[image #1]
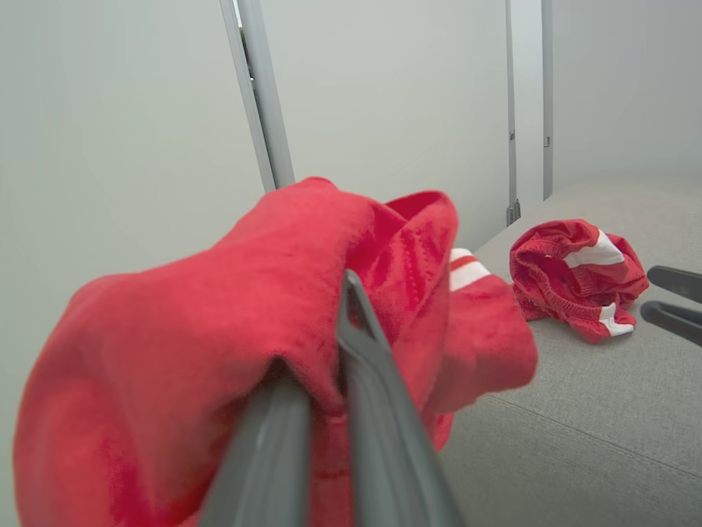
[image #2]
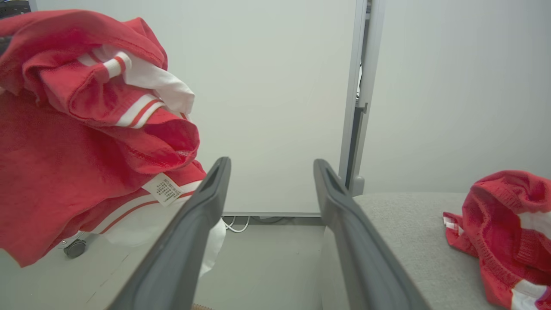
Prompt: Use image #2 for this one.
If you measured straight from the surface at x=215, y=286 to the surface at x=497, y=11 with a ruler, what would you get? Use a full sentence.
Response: A string stretched from the surface at x=215, y=286 to the surface at x=497, y=11 would measure 1.144 m.

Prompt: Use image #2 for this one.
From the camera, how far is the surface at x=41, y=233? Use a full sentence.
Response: The z-distance from the camera to the surface at x=41, y=233 is 0.135 m.

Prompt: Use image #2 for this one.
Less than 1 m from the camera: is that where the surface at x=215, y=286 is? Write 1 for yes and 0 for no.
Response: 1

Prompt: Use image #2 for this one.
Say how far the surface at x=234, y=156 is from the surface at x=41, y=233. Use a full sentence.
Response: Measured in 3D, the distance from the surface at x=234, y=156 to the surface at x=41, y=233 is 0.607 m.

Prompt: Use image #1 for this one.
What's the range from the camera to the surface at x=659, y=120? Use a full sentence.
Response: In camera coordinates, the surface at x=659, y=120 has a depth of 1.181 m.

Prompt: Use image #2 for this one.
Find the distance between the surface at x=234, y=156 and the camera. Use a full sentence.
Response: Measured from the camera, the surface at x=234, y=156 is 0.740 m away.

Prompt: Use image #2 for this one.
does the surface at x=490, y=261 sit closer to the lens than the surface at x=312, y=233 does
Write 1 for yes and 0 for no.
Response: 1

